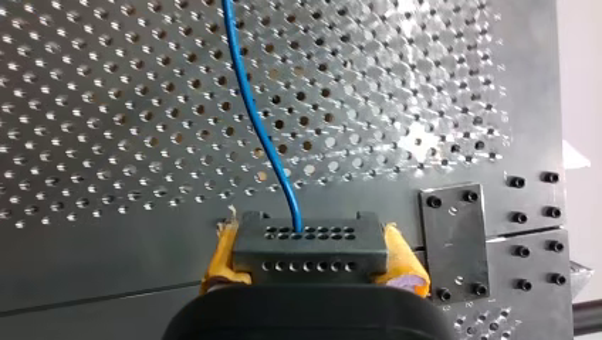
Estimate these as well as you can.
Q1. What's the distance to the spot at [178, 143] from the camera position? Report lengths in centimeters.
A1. About 33.6 cm

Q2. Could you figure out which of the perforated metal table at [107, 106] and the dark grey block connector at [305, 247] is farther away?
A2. The perforated metal table

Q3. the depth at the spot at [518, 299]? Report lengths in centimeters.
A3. About 37.1 cm

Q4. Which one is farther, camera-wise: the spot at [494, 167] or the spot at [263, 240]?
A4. The spot at [494, 167]

